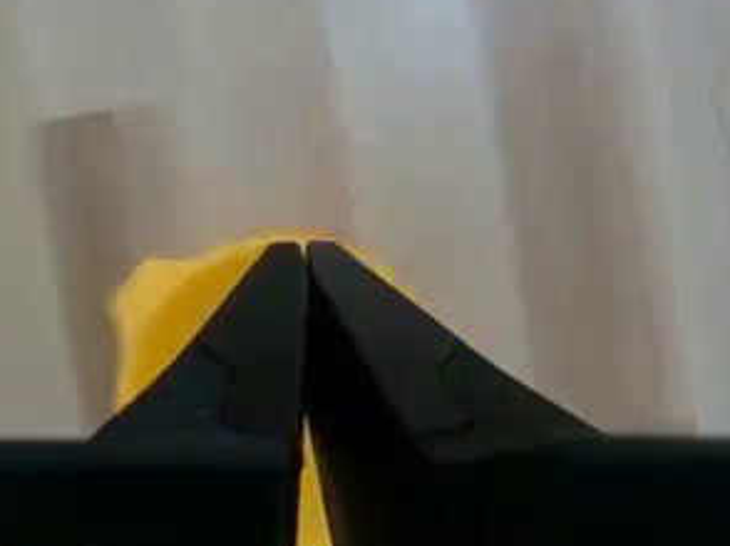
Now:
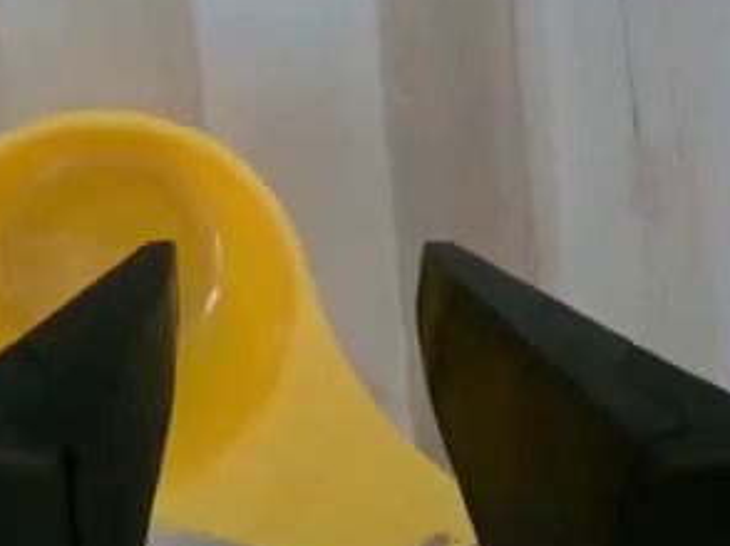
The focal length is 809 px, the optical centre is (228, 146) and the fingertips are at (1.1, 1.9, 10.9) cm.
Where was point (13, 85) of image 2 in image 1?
[200, 212]
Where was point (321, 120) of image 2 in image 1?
[454, 224]
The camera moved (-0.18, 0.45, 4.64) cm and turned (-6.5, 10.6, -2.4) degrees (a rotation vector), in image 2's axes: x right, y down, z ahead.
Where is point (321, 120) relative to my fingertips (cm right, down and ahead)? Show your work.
In image 1: (454, 224)
Lens distortion: small
Corrected for the turn = (454, 224) rotated by (6.5, -10.6, 2.4) degrees = (297, 137)
Disparity in x = 297 - 321 = -24 px
Pixels from centre = 297 - 228 = 69 px
Depth = (focal length * move right - pixels from centre * move ahead) / disparity = (809 * (-0.18) - 69 * 4.64) / (-24) = (-145.62 - 320.16) / (-24) = -465.78 / (-24) = 19.4 cm
Right of the camera = (x - centre x) * depth / focal length = (321 - 228) * 19.4 / 809 = 2.2 cm
Down from the camera = (y - centre y) * depth / focal length = (120 - 146) * 19.4 / 809 = -0.6 cm
Offset = (right, down, depth) - fingertips = (2.2, -0.6, 19.4) - (1.1, 1.9, 10.9) = (1.1, -2.5, 8.5) cm
Would the fingertips close on that exact spot? no
